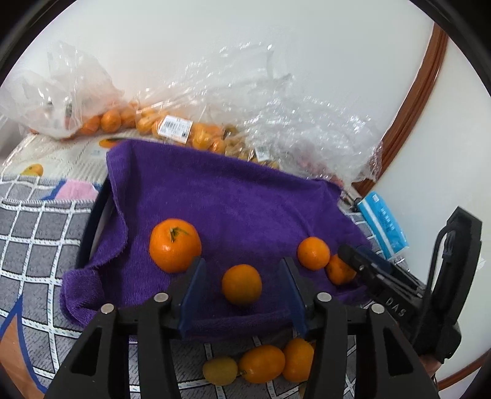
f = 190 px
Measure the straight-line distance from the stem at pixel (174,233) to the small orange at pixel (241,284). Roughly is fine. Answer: 62 millimeters
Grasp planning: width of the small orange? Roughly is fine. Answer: 32 millimeters
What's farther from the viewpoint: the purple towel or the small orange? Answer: the purple towel
